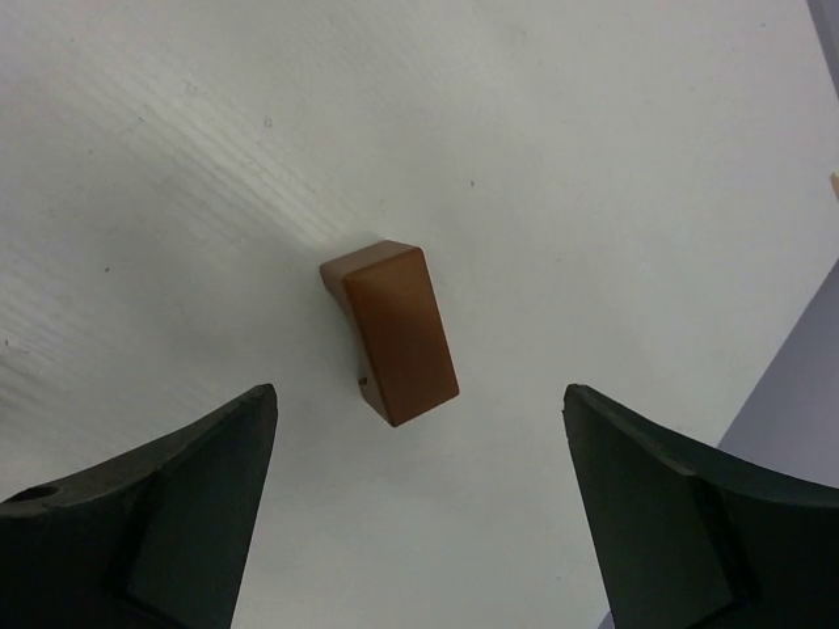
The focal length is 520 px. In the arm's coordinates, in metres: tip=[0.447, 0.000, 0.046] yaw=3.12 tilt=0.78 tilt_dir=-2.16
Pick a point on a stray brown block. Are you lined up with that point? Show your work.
Stray brown block: pixel (391, 332)
Going straight down, the gripper lands at: (388, 359)
Offset right in the image ≈ 0.001 m
Offset up in the image ≈ 0.009 m
Image right, in the arm's axes = (cos(yaw), sin(yaw)) = (cos(3.12), sin(3.12)) = (-1.000, 0.022)
Image up, in the arm's axes = (-sin(yaw), cos(yaw)) = (-0.022, -1.000)
Move = offset right × image right + offset up × image up = 0.001 × (-1.000, 0.022) + 0.009 × (-0.022, -1.000) = (-0.001, -0.009) m
New position = tip + move = (0.447, 0.000) + (-0.001, -0.009) = (0.446, -0.009) m
Distance to move = √((-0.001)² + (-0.009)²) = 0.009 m
Lined up (within 0.02 m)? 0.009 < 0.02, so yes
